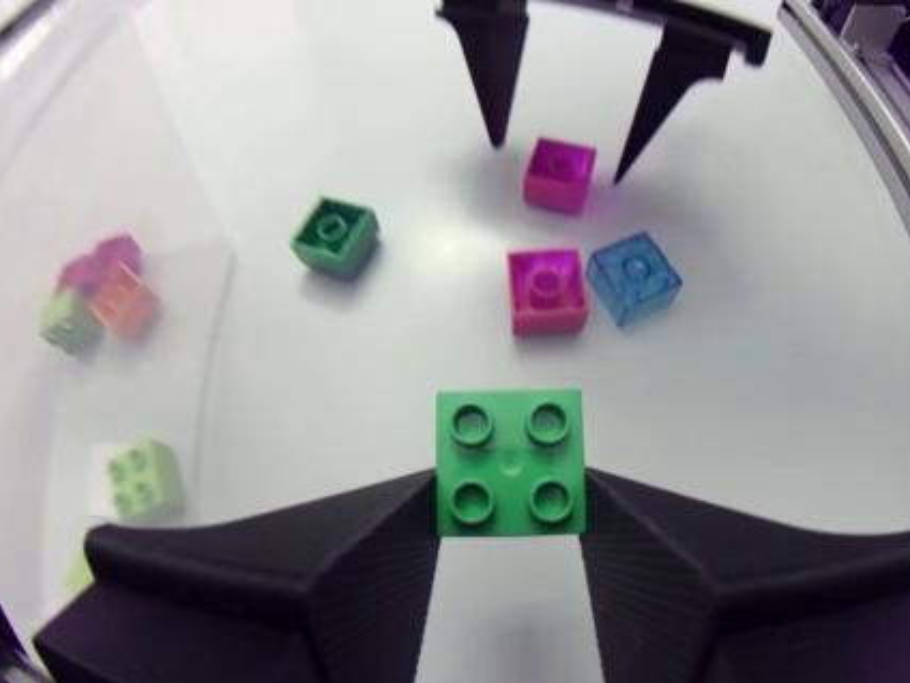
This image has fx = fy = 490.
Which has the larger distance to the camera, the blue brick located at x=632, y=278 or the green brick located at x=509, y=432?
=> The blue brick
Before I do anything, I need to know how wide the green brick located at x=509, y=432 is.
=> About 1.2 inches
